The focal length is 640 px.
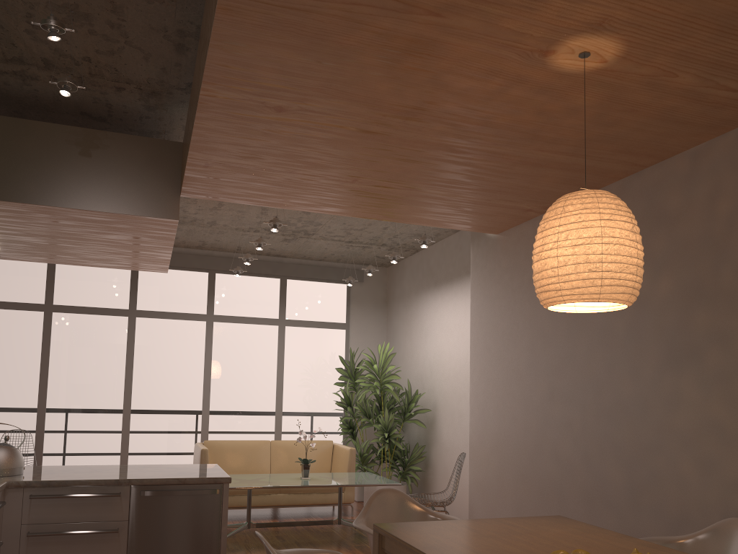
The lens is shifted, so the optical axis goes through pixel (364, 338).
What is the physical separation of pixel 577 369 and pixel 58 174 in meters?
3.75

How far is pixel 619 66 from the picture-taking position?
2655 mm

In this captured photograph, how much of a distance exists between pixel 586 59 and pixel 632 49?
175mm

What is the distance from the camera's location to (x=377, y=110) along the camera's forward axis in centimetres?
312

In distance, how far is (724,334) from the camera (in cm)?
322

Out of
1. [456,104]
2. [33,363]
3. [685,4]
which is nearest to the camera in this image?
[685,4]

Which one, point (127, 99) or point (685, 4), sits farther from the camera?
point (127, 99)

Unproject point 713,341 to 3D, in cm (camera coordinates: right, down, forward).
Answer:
(180, 1, 328)

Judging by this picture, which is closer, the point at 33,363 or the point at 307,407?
the point at 33,363

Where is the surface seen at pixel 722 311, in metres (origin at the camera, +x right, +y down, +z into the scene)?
(1.82, -0.14, 3.24)

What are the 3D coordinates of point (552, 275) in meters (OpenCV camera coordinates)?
(0.70, -0.23, 2.37)

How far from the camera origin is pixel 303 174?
405 cm

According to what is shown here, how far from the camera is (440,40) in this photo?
8.19ft

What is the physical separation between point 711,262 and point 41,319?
7.70 metres

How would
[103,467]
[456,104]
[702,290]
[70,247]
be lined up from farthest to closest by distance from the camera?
[70,247]
[103,467]
[702,290]
[456,104]

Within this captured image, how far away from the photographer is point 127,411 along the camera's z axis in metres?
8.43

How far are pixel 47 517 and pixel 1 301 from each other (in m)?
5.58

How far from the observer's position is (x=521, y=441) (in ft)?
16.0

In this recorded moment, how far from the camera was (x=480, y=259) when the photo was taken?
5.64 meters

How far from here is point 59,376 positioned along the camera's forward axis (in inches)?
323

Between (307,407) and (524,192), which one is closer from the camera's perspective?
(524,192)

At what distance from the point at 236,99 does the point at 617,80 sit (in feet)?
5.67

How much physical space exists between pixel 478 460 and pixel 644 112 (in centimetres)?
325
